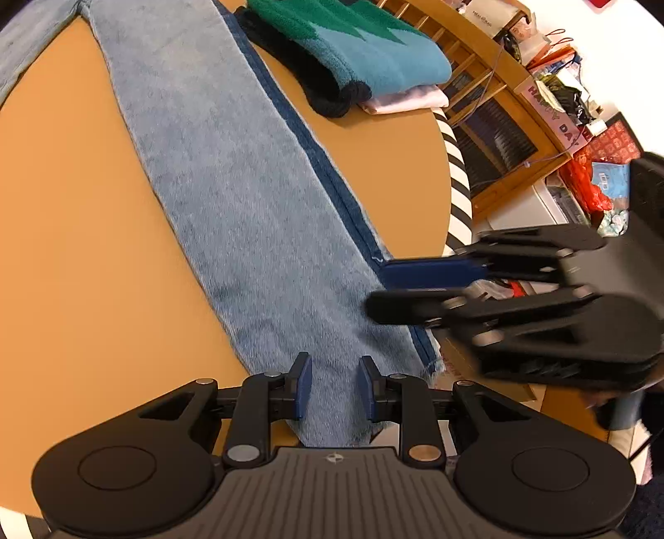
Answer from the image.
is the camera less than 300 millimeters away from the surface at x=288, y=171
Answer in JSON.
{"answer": true}
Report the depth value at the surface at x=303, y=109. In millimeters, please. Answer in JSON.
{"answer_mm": 238}
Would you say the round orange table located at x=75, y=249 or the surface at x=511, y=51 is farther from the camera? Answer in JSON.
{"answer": "surface at x=511, y=51"}
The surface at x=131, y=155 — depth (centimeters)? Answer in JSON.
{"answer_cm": 15.2}
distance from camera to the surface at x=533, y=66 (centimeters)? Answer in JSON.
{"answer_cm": 57.9}
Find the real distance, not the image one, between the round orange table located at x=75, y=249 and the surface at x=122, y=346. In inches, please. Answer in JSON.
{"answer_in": 2.4}
